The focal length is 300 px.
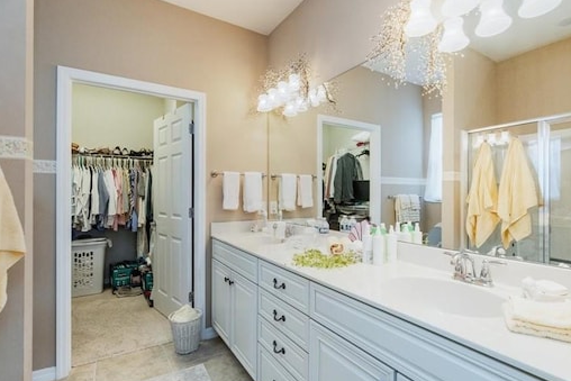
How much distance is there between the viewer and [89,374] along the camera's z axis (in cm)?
212

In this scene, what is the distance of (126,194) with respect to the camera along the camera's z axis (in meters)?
3.91

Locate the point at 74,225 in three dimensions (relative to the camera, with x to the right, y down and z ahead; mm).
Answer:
(-2496, 425, 3693)

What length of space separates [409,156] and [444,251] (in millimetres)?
545

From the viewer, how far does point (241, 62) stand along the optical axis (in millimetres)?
2890

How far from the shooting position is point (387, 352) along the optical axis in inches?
37.0

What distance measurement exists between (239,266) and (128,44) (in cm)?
193

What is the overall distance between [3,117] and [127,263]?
3202 mm

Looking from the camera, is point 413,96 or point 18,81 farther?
point 413,96

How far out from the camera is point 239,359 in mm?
1982

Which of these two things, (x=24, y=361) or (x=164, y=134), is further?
(x=164, y=134)

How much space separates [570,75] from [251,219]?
2382 mm

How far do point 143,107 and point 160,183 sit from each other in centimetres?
183

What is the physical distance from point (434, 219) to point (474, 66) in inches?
29.0

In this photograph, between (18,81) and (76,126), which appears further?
(76,126)

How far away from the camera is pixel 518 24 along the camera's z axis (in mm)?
1183

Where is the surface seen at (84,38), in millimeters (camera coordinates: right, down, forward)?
(-1448, -1097, 2302)

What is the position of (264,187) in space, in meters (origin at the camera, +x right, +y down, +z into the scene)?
(-0.19, -0.03, 2.92)

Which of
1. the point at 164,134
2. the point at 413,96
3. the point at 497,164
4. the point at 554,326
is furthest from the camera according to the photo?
the point at 164,134

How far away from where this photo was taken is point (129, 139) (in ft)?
14.5

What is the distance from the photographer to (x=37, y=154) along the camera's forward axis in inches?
83.4

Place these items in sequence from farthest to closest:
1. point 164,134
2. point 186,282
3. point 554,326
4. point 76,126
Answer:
1. point 76,126
2. point 164,134
3. point 186,282
4. point 554,326

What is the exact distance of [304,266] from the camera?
1.46m
